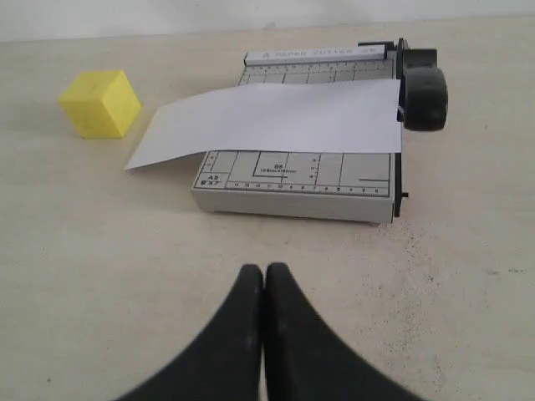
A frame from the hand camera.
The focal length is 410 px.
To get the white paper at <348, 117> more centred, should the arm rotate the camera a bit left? No
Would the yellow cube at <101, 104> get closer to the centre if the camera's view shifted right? No
